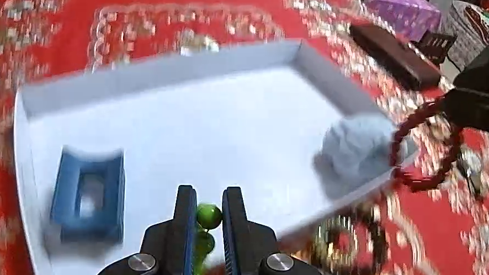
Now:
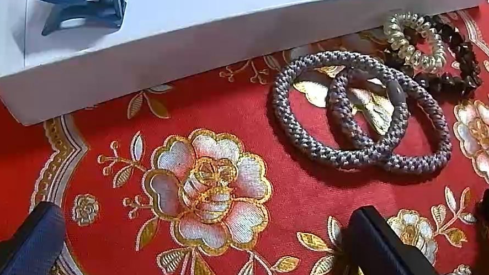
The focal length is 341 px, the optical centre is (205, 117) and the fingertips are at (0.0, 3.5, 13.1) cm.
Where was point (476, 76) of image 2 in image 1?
[384, 255]
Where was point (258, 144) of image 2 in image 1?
out of view
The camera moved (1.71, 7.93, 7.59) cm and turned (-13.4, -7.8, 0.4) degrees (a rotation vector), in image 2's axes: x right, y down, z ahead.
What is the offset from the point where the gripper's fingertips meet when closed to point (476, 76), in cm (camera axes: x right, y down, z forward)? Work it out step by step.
In image 1: (384, 255)
Lens distortion: too large to triangulate
Depth by eye: about 14.6 cm
Right of the camera: about 15.2 cm
Down from the camera: about -2.3 cm
From the fingertips = (right, down, depth) - fingertips = (15.2, -2.3, 14.6) - (0.0, 3.5, 13.1) = (15.2, -5.8, 1.5) cm
Would closing now pinch that exact spot? no
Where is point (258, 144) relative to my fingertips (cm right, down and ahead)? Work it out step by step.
In image 1: out of view, so can't triangulate
Depth by eye: about 13.3 cm
Right of the camera = (x - centre x) * depth / focal length = (258 - 205) * 13.3 / 341 = 2.1 cm
Down from the camera = (y - centre y) * depth / focal length = (144 - 117) * 13.3 / 341 = 1.1 cm
From the fingertips = (right, down, depth) - fingertips = (2.1, 1.1, 13.3) - (0.0, 3.5, 13.1) = (2.1, -2.4, 0.2) cm
Would closing now pinch that exact spot? no
